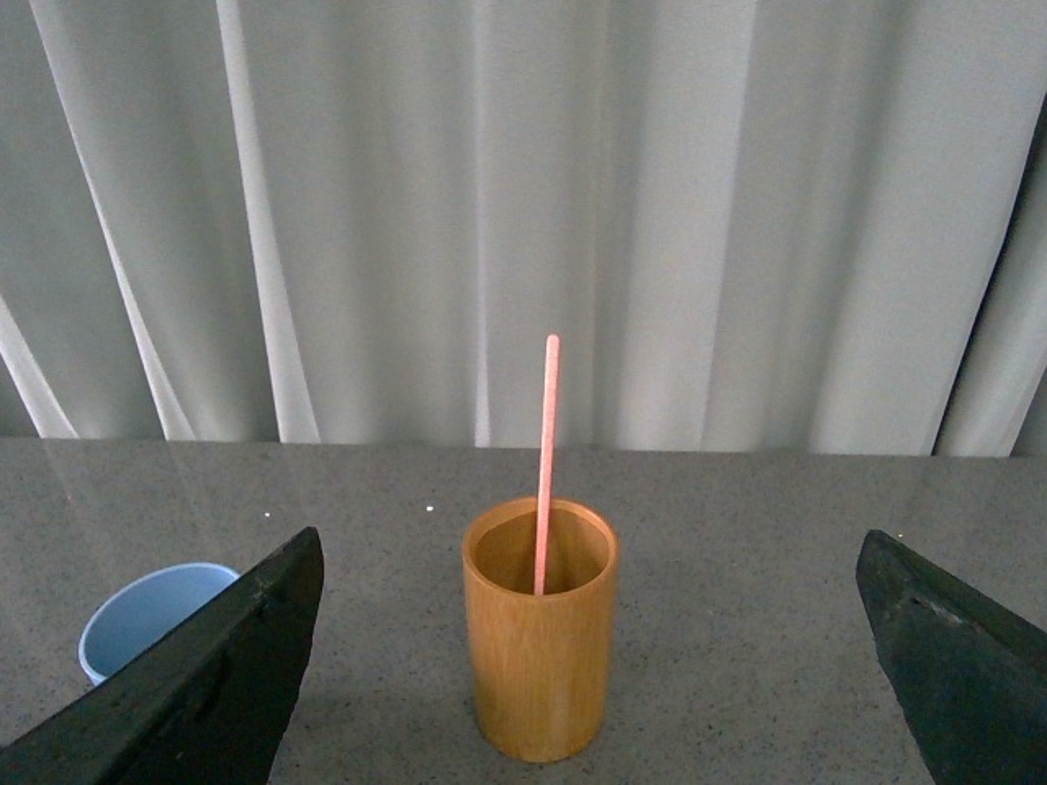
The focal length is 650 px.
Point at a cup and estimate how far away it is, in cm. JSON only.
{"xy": [540, 650], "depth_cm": 32.0}
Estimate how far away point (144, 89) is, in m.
0.505
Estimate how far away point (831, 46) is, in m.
0.476
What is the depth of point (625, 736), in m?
0.382
